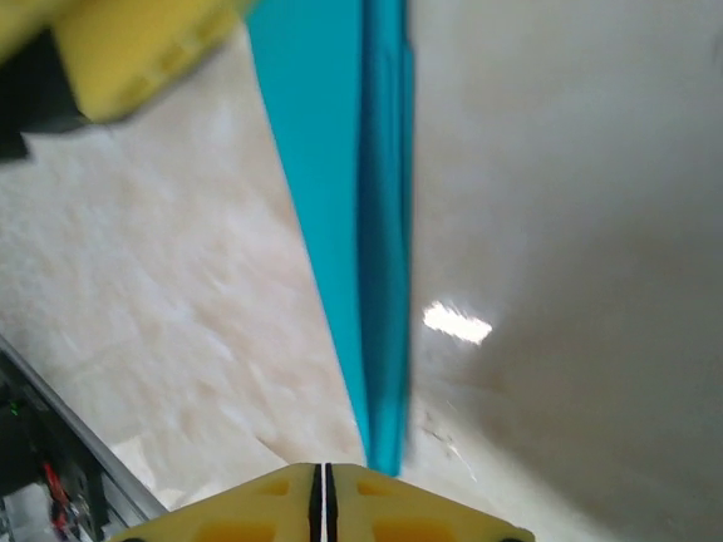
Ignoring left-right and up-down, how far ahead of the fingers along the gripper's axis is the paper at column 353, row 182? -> 3.7 cm
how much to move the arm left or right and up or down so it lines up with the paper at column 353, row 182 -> right: 0.6 cm, up: 4.9 cm
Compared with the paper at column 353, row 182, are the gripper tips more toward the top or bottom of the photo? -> bottom
